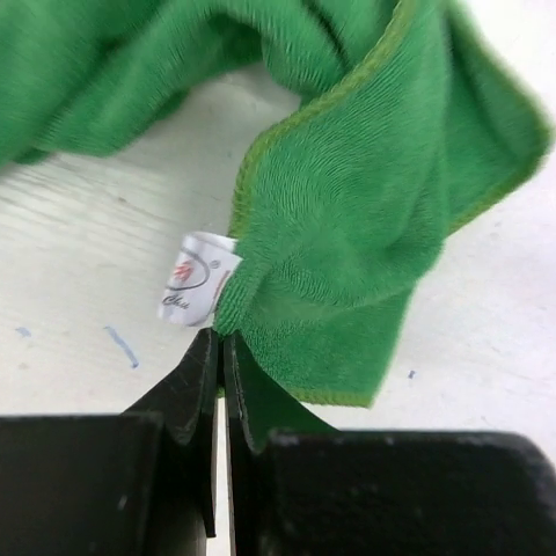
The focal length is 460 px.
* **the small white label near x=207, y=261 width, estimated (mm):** 15
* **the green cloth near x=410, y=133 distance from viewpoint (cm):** 12.8
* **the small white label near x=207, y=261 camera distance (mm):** 128
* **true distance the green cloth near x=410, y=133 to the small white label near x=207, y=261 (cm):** 6.8
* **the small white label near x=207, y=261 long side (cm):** 2.9
